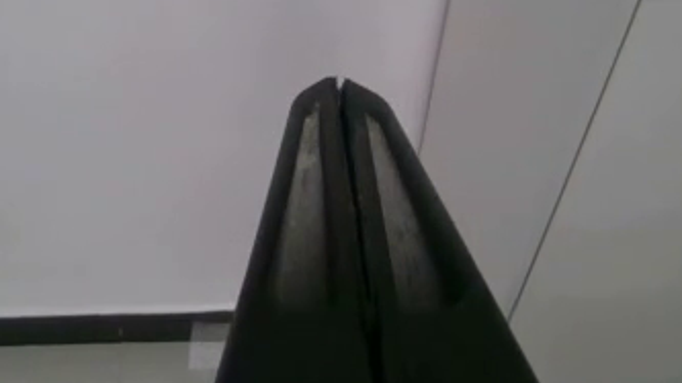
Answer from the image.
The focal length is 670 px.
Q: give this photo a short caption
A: closed gripper against a pale background
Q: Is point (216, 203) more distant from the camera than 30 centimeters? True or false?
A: true
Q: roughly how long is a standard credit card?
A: it's about 8.6 cm long, or a bit under 3.4 inches.
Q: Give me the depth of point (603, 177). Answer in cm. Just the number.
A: 37.6
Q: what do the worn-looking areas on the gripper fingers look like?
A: they're greyish, scuffed-looking patches that stand out against the black.
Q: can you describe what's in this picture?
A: two dark, tapered gripper fingers point up the middle of the view with their tips together. behind them are plain pale surfaces, with a couple of thin slanted lines on the right and a dark strip at the lower left.
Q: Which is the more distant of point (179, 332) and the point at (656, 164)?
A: point (179, 332)
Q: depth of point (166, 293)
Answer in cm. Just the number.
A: 79.1
